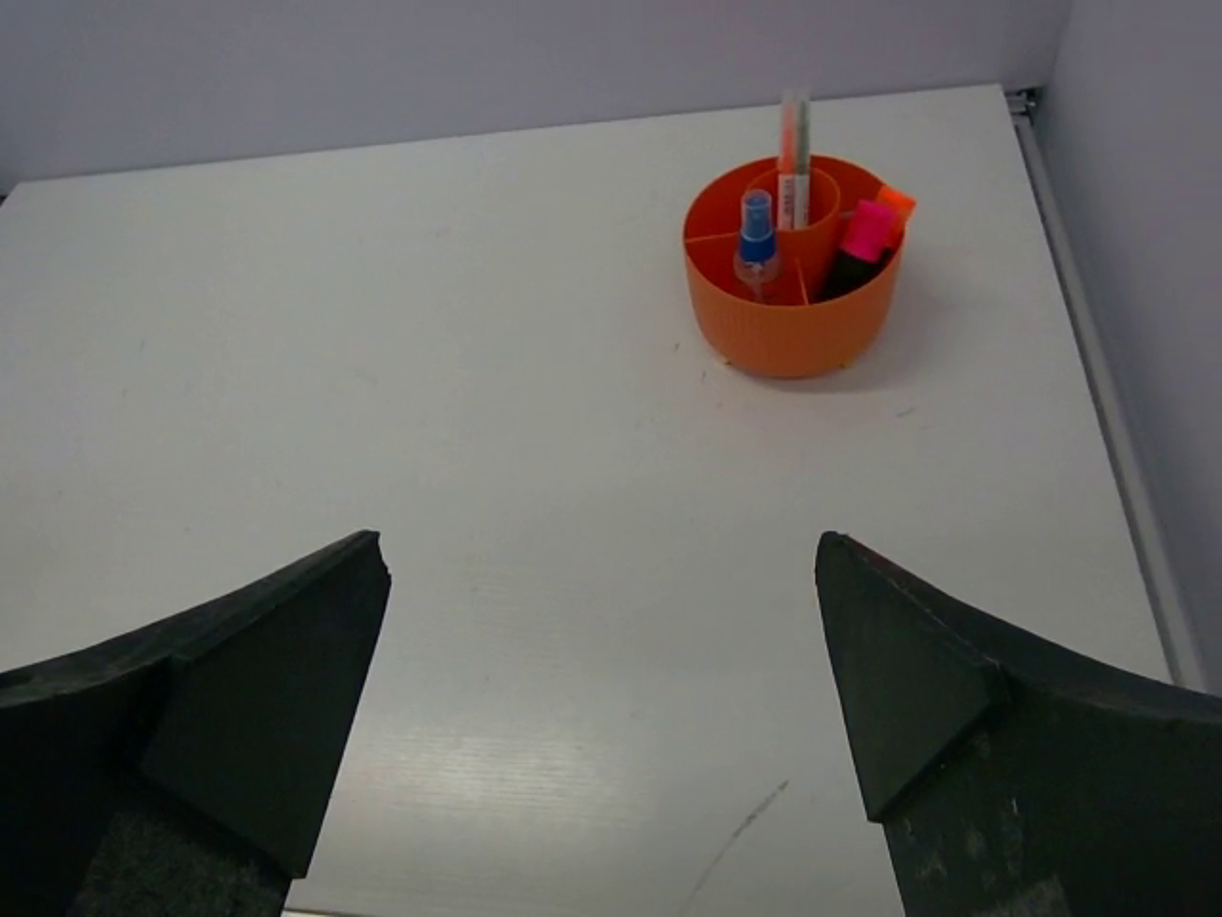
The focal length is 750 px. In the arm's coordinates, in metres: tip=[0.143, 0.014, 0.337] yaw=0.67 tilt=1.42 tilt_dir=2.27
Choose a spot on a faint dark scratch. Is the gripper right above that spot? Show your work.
Faint dark scratch: at (736, 835)
Where the gripper would land: (727, 781)
Offset right in the picture ≈ 0.003 m
Offset up in the picture ≈ -0.028 m
Picture right, in the arm's axes = (cos(yaw), sin(yaw)) = (cos(0.67), sin(0.67)) = (0.784, 0.621)
Picture up, in the arm's axes = (-sin(yaw), cos(yaw)) = (-0.621, 0.784)
Move = offset right × picture right + offset up × picture up = 0.003 × (0.784, 0.621) + (-0.028) × (-0.621, 0.784) = (0.020, -0.020) m
New position = tip + move = (0.143, 0.014) + (0.020, -0.020) = (0.163, -0.006) m
Distance to move = √(0.020² + (-0.020)²) = 0.028 m
Lined up (within 0.02 m)? 0.028 ≥ 0.02, so no
